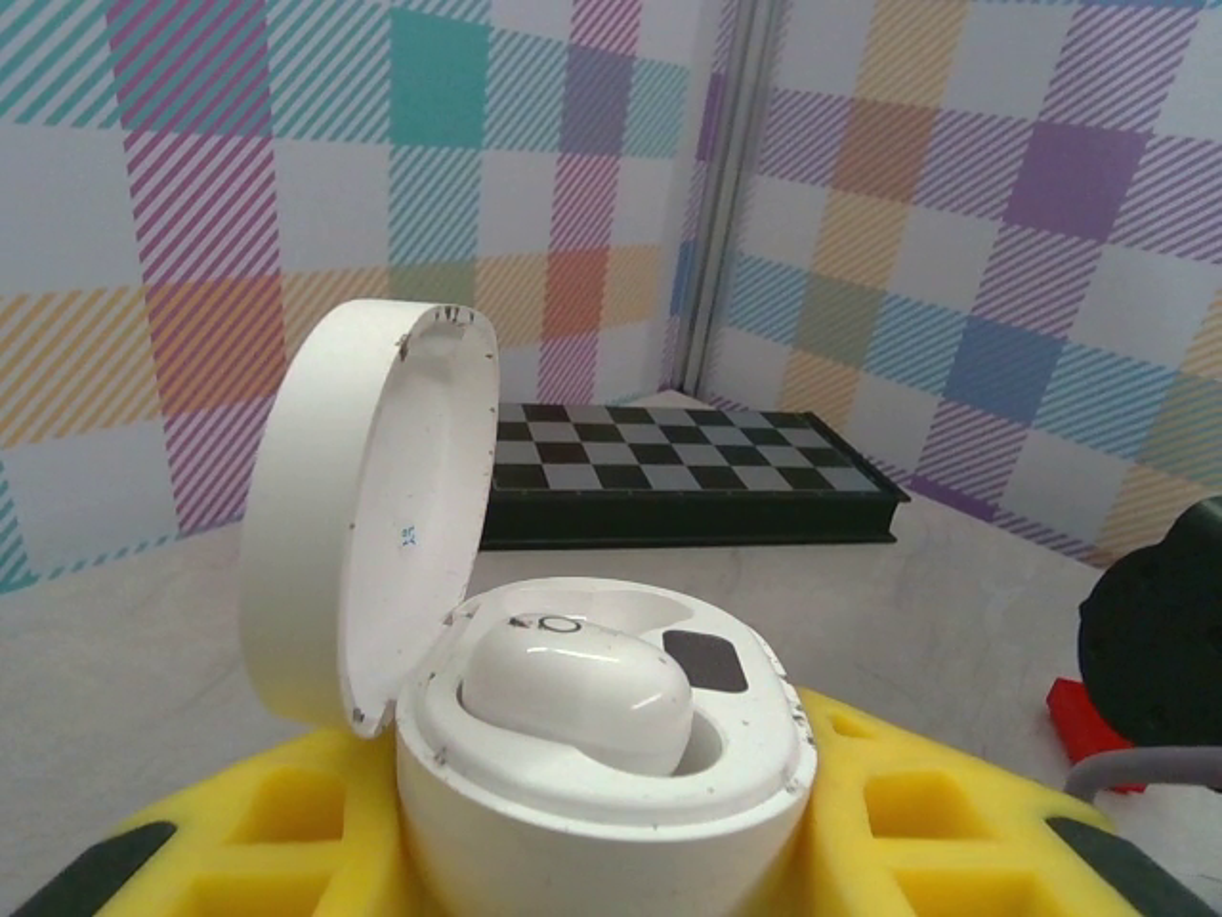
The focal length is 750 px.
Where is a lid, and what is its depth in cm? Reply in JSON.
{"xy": [371, 411], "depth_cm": 6.6}
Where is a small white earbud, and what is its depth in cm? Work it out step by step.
Position in the image: (575, 682)
Endpoints: (476, 650), (689, 724)
Apparent size = √((689 − 476)² + (724 − 650)²) = 225 px
Physical size ≈ 2.0 cm
Distance from the camera = focal length × physical size ÷ apparent size = 750 × 2.0 ÷ 225 = 6.7 cm
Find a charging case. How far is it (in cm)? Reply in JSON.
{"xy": [316, 629], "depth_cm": 6.4}
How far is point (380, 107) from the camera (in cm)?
52.6
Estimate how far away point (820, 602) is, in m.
0.536
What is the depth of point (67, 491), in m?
0.462
